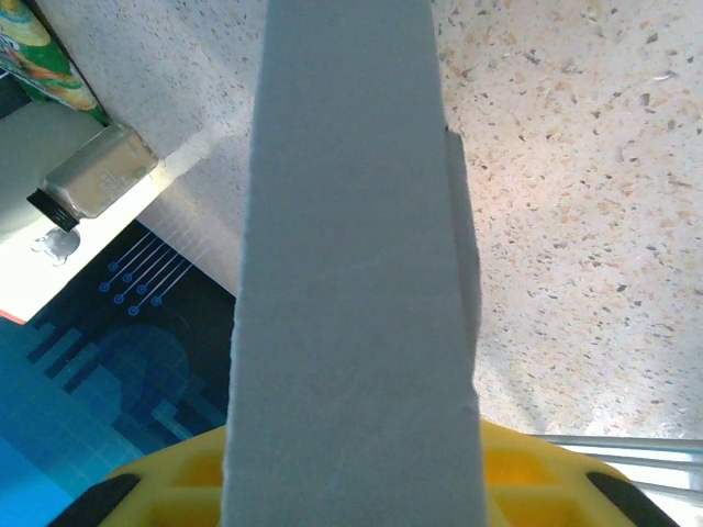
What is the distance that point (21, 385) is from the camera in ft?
2.390

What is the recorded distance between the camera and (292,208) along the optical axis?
0.058 m

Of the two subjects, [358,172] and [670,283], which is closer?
[358,172]

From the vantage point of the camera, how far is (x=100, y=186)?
0.381 m

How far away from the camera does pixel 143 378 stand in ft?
2.499

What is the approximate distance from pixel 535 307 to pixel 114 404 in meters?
0.761

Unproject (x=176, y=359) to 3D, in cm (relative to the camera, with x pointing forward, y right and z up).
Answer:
(78.2, -32.3, -16.7)

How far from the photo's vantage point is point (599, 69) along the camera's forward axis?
0.112 m

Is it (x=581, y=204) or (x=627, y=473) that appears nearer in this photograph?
(x=581, y=204)

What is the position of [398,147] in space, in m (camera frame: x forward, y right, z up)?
(0.061, 0.006, 0.017)

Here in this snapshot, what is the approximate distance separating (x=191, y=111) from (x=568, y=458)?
0.296 metres

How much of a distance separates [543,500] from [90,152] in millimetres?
434

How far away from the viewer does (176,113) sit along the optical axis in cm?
30.5

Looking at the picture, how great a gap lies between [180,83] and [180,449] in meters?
0.256

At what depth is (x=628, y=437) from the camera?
0.847 ft

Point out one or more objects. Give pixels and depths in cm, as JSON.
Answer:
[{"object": "paper box", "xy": [352, 276], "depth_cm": 5.5}]

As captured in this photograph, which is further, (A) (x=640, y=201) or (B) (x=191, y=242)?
(B) (x=191, y=242)

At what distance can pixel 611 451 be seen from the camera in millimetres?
291
